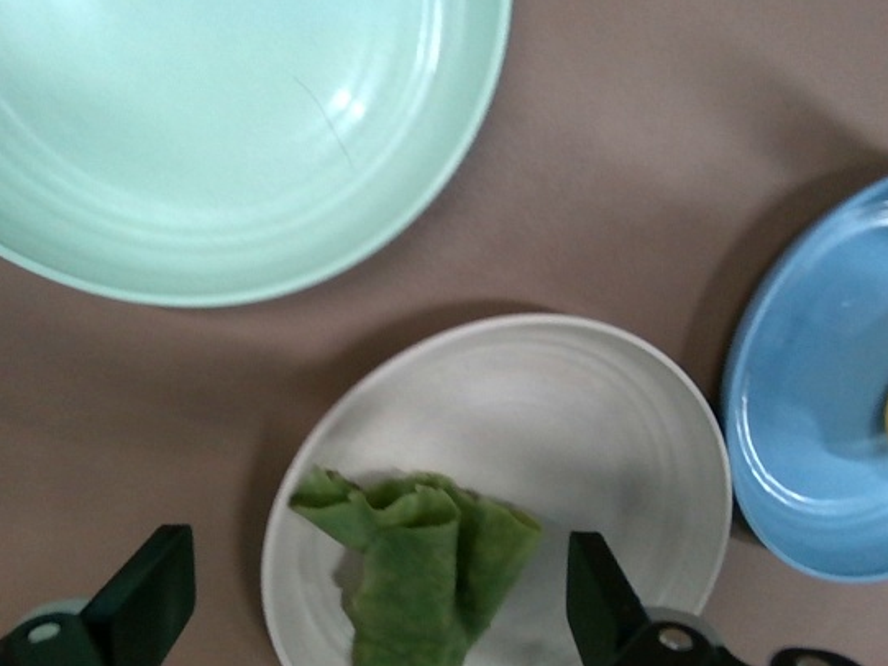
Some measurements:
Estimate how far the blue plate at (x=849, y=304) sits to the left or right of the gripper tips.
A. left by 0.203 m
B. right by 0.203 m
B

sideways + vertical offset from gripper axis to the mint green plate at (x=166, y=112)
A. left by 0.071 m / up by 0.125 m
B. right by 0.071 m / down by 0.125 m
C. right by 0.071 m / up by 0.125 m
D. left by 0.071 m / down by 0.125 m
A

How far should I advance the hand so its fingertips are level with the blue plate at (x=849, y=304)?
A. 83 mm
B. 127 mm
B

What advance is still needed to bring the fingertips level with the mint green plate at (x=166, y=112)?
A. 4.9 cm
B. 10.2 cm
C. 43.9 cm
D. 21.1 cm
A

